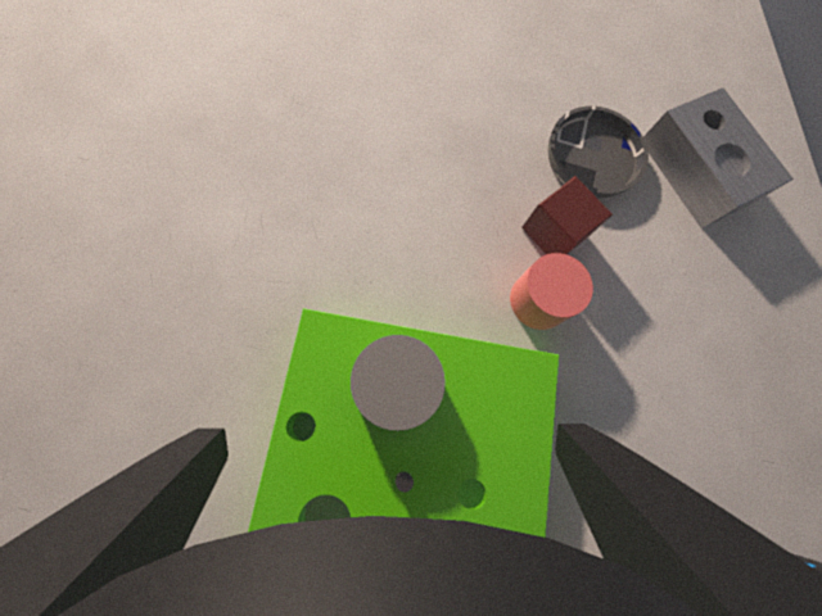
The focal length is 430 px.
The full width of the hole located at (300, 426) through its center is 13 mm.
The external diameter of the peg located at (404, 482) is 8 mm.
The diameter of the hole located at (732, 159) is 21 mm.
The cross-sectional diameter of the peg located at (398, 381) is 41 mm.
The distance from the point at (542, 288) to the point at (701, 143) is 134 mm.
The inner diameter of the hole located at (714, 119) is 14 mm.
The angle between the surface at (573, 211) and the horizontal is 0 degrees.
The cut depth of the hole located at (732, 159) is 4 mm.
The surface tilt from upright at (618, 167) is 90 degrees.
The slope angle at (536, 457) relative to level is 0 degrees.
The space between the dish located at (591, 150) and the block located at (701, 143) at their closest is 7 mm.
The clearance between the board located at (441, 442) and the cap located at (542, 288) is 16 mm.
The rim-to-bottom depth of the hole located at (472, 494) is 5 mm.
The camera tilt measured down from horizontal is 74 degrees.
